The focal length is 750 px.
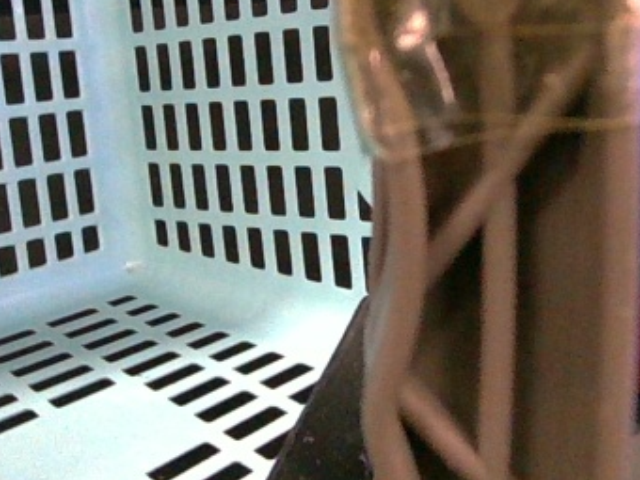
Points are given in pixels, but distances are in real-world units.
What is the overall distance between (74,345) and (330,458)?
9.58 inches

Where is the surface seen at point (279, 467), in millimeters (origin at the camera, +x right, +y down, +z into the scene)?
(-4, 21, 70)

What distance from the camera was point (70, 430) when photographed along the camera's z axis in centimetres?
24.6

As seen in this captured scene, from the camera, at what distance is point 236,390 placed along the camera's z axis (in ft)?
0.870

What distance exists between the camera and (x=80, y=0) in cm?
31.3

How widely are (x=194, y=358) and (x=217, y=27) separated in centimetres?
12.7

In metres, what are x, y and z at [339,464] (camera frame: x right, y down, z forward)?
(0.002, 0.020, 0.071)

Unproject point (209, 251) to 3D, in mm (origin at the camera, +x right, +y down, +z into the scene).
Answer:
(-48, 4, 334)

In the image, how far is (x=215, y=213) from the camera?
1.060 ft

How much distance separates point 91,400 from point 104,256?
100mm

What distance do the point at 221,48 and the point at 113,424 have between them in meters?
0.143

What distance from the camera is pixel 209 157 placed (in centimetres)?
31.3

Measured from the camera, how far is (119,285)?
34.5cm

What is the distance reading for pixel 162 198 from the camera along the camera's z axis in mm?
347

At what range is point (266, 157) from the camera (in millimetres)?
291

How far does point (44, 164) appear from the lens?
1.052ft
